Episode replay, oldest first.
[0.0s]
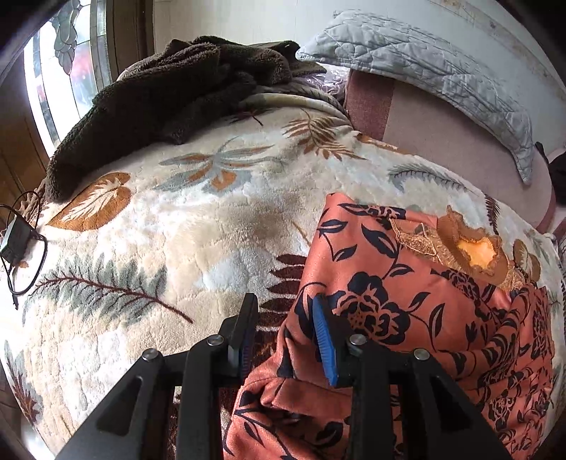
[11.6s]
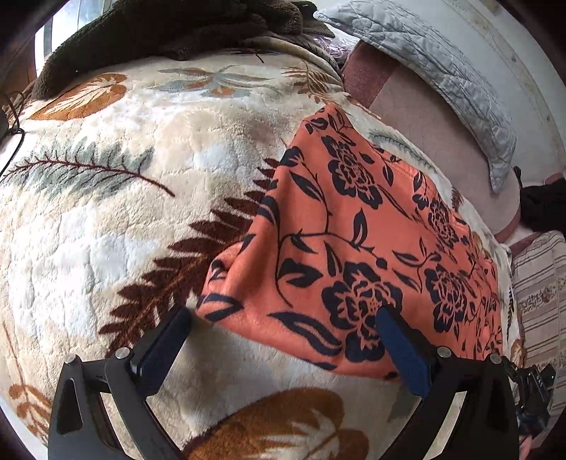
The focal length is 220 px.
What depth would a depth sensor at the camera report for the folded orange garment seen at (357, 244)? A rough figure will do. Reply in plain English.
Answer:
Close to 15 centimeters.
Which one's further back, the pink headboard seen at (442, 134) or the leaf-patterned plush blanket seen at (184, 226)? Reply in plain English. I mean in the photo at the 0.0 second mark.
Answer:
The pink headboard is the farther one.
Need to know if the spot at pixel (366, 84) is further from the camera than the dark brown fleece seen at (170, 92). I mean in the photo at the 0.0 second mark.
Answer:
Yes.
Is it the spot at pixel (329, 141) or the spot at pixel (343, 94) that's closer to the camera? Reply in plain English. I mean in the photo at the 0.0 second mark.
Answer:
The spot at pixel (329, 141) is in front.
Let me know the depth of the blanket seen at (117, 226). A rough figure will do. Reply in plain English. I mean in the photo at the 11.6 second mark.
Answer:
Looks like 10 centimeters.
